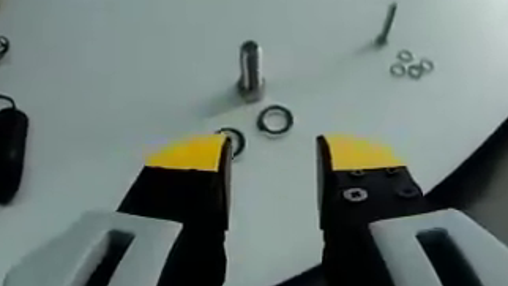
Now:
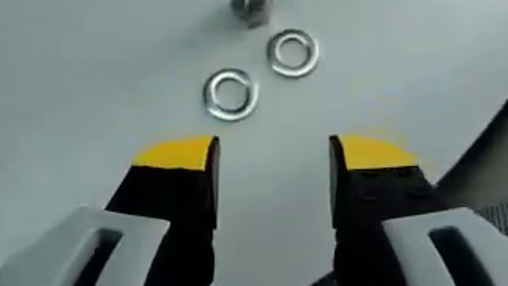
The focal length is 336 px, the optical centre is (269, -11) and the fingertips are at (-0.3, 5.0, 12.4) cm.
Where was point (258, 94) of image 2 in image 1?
[248, 148]
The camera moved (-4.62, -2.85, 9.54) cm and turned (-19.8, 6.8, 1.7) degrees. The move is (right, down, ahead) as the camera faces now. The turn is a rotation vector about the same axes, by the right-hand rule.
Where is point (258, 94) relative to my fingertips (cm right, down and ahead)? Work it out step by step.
In image 1: (248, 148)
Lens distortion: too large to triangulate
Depth by eye: about 21.5 cm
Right of the camera: about -0.7 cm
Down from the camera: about 6.9 cm
Offset = (right, down, depth) - fingertips = (-0.7, 6.9, 21.5) - (-0.3, 5.0, 12.4) = (-0.4, 1.9, 9.1) cm
Would the fingertips close on that exact spot? no
